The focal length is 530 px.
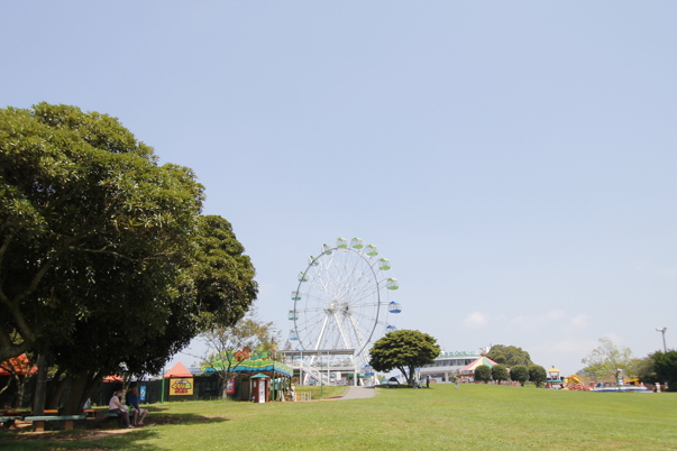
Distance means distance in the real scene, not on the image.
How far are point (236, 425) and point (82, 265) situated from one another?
25.0ft

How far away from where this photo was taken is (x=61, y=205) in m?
12.5

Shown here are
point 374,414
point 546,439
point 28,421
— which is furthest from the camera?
point 374,414

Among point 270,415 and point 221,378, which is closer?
point 270,415

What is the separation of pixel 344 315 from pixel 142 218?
47257 millimetres

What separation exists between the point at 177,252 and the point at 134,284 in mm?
1449

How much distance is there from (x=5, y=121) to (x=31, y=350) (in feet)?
31.5

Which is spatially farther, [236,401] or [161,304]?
[236,401]

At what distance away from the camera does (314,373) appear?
2378 inches

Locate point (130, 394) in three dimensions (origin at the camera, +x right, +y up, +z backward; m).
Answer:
(-8.06, -6.60, -19.78)

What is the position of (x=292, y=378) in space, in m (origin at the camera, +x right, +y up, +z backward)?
(-4.20, -13.98, -46.37)

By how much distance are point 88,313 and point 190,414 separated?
12715 mm

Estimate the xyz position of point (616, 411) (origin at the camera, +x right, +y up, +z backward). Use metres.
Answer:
(14.30, -9.64, -26.43)

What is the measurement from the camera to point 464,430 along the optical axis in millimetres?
15360

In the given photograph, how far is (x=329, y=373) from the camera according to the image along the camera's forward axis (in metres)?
64.0

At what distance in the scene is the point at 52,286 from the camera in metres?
13.8

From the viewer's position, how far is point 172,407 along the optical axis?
3018cm

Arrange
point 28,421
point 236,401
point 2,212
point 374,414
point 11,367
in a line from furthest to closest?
point 236,401, point 11,367, point 374,414, point 28,421, point 2,212

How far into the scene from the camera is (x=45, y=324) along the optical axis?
13.6m

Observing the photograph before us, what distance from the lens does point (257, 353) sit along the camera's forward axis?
158 ft

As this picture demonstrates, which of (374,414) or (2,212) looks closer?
(2,212)

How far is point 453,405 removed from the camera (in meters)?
27.7

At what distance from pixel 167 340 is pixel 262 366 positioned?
963 inches
